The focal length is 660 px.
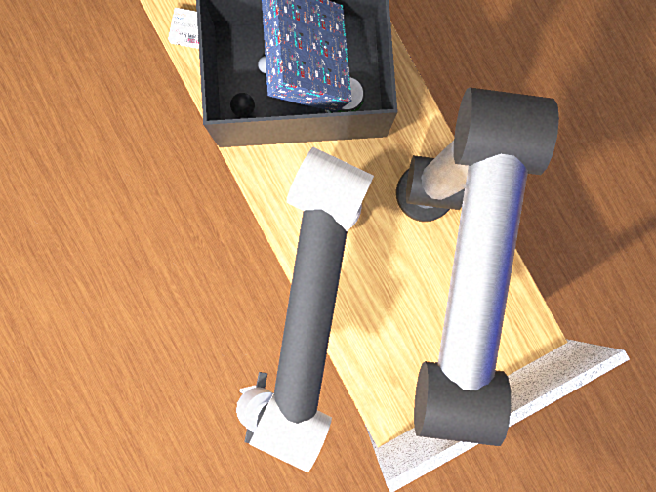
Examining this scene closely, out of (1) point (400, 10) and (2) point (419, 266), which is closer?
(2) point (419, 266)

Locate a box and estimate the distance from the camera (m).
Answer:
(307, 53), 1.382 m

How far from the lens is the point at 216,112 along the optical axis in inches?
59.71

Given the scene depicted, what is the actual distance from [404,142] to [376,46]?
0.242 meters

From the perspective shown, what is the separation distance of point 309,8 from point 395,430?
0.963 metres

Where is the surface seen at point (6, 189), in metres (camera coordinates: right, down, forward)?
(-1.089, -0.190, 2.263)

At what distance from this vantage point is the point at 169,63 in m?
2.301

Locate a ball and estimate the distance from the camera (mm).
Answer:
[242,104], 1530 mm

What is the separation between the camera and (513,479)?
2.223 meters

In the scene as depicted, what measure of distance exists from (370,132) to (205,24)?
43.2 centimetres

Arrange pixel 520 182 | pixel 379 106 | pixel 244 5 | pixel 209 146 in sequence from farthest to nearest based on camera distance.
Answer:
pixel 209 146 → pixel 379 106 → pixel 244 5 → pixel 520 182

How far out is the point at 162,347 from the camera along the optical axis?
2.235 metres

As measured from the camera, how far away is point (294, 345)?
3.392 feet

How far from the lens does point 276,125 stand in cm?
140.8

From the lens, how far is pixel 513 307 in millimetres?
1566

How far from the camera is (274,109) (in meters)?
1.586

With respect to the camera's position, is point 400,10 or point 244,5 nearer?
point 244,5

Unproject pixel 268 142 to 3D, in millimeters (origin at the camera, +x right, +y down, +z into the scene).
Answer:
(-138, -243, 1556)

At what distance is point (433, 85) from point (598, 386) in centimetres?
117.4
